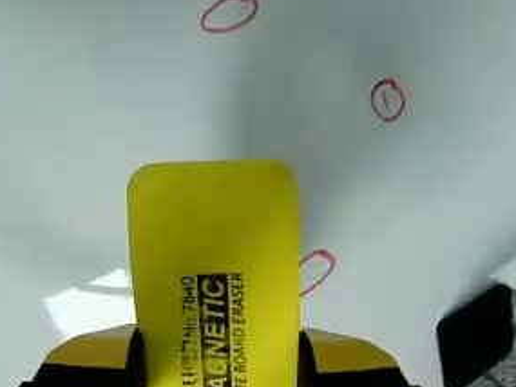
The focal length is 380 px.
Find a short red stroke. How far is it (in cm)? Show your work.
Location: (230, 13)
Edges: (201, 14), (256, 14)
Apparent size = 256 - 201 = 55 px
Actual size ≈ 3.3 cm
Depth = focal length × actual size / apparent size = 380 × 3.3 / 55 = 22.8 cm
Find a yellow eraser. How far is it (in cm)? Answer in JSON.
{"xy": [214, 226], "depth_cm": 9.5}
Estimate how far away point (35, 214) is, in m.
0.22
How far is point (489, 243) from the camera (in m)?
0.23
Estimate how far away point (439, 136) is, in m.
0.23
